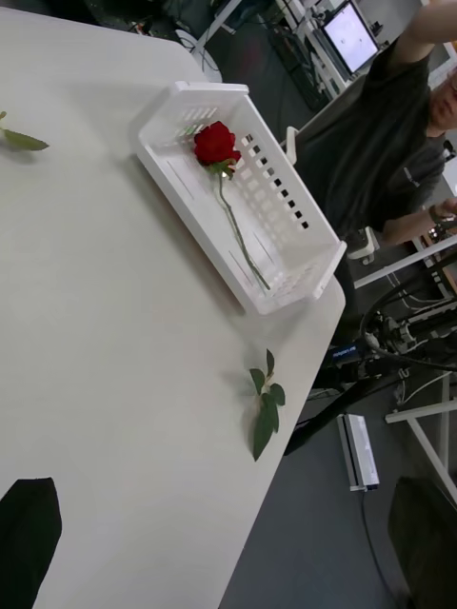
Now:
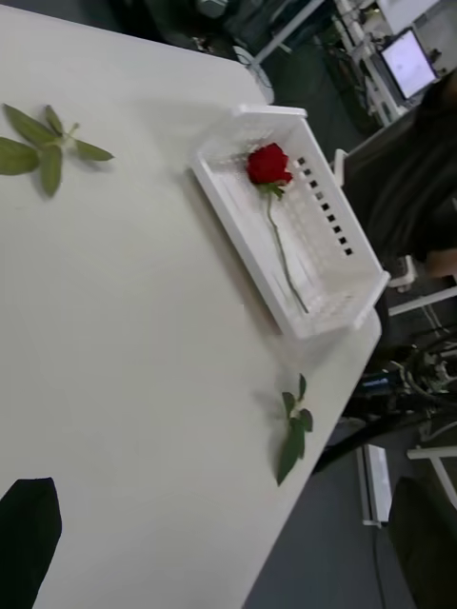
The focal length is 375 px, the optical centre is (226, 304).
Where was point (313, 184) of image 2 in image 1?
[263, 160]
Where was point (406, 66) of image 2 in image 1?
[348, 39]
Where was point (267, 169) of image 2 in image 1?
[214, 149]
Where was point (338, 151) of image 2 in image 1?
[289, 129]
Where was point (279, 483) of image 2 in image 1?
[256, 458]
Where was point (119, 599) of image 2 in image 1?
[100, 592]
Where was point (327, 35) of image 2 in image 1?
[269, 14]
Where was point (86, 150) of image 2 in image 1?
[16, 140]
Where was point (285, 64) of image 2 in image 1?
[230, 45]
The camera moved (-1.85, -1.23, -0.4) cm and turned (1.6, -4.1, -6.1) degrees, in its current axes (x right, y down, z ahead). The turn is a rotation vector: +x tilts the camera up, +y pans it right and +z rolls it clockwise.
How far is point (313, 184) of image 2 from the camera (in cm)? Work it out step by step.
In image 1: (263, 160)
Lens distortion: small
With the camera's turn undone = (263, 160) rotated by (-1.6, 4.1, 6.1) degrees = (304, 177)
Shift in x = 304 - 313 = -9 px, too small to triangulate
Depth by eye: about 75.1 cm
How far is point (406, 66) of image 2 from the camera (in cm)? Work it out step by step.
In image 1: (348, 39)
Lens distortion: too large to triangulate
Depth by eye: about 277.6 cm
